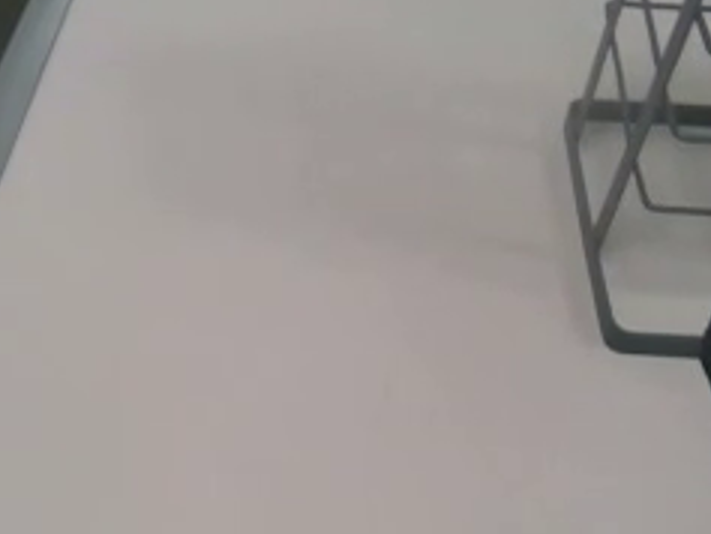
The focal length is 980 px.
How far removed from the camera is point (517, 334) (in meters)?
0.393

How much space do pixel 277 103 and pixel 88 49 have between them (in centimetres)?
11.0

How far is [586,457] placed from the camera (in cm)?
35.4

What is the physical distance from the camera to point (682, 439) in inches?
14.28

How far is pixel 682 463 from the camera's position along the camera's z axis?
13.99 inches

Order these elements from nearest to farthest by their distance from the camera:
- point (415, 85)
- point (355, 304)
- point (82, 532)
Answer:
point (82, 532) < point (355, 304) < point (415, 85)

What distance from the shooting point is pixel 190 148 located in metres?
0.464

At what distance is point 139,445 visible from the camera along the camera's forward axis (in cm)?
34.5

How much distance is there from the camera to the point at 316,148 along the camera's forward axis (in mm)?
469

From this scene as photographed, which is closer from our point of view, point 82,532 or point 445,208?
point 82,532

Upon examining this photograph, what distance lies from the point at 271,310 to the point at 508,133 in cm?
16.3

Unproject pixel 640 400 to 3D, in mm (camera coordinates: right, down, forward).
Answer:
(107, 51, 374)

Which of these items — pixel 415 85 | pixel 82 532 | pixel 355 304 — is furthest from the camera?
pixel 415 85

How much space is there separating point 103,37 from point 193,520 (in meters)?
0.302

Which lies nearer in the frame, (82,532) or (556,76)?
(82,532)

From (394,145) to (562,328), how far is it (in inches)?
5.10

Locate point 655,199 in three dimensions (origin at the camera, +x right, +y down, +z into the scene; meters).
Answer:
(0.134, -0.029, 0.454)

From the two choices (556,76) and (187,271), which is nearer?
(187,271)

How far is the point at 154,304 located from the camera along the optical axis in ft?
1.288

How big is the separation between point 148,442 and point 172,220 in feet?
0.383

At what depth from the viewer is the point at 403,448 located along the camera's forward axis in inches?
13.83

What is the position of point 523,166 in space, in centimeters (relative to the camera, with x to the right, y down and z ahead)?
(7.7, -4.5, 46.8)

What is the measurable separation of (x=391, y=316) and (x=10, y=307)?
154mm
